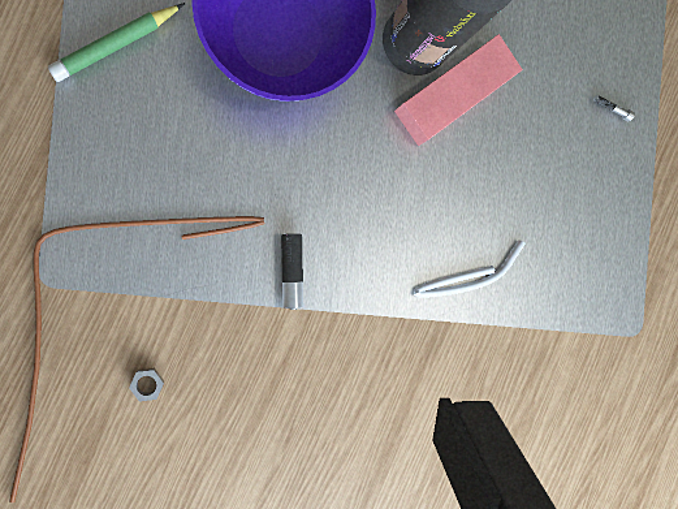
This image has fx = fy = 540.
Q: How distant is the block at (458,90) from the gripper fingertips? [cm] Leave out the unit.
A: 34.0
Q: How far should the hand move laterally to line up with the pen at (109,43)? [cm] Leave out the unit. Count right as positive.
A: -8.4
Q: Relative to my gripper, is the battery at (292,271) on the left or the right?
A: right
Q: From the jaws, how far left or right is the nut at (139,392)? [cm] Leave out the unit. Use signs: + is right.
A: -6.9
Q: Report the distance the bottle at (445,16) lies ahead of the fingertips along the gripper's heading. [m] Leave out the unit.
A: 0.257
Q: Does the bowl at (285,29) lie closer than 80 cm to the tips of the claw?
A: Yes.
